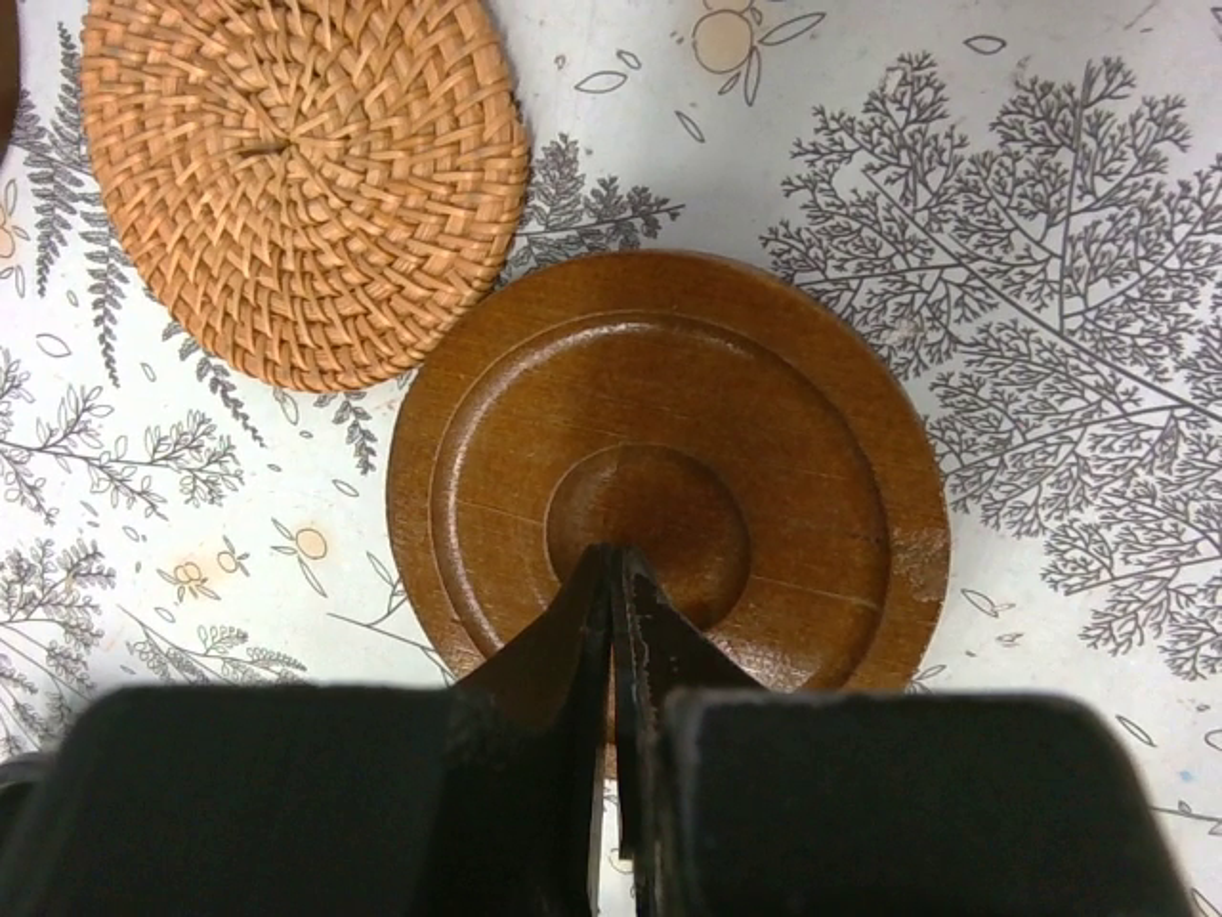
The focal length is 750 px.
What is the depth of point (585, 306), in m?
0.132
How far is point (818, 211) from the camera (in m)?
0.127
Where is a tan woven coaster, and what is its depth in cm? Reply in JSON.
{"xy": [312, 161], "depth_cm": 14.5}
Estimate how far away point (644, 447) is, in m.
0.140
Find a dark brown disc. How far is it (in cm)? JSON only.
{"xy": [663, 402], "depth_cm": 13.5}
